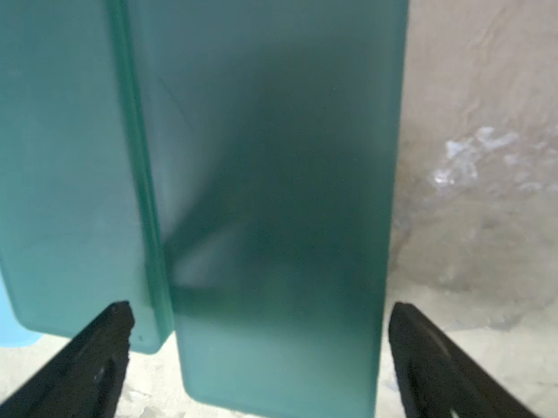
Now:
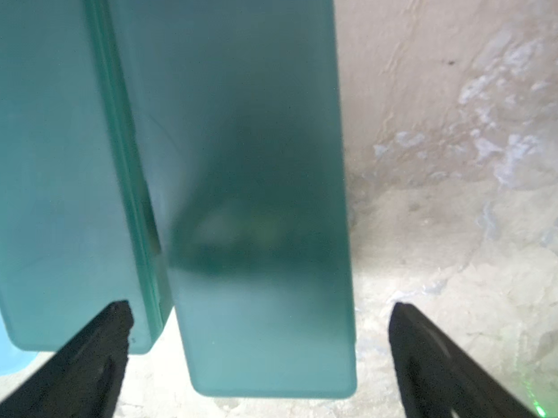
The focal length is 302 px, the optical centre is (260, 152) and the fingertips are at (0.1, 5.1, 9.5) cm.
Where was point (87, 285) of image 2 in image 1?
[93, 272]
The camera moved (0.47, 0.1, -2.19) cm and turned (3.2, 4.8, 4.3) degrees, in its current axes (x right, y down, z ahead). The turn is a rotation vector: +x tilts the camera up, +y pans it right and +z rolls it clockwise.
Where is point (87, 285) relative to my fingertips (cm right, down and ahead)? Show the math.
In image 1: (93, 272)
Lens distortion: small, but non-square pixels can throw off triangulation
Depth ~ 12.6 cm
Right of the camera ~ -7.2 cm
Down from the camera ~ 5.2 cm
Offset = (right, down, depth) - fingertips = (-7.2, 5.2, 12.6) - (0.1, 5.1, 9.5) = (-7.3, 0.1, 3.1) cm
Would the fingertips close on that exact spot? no
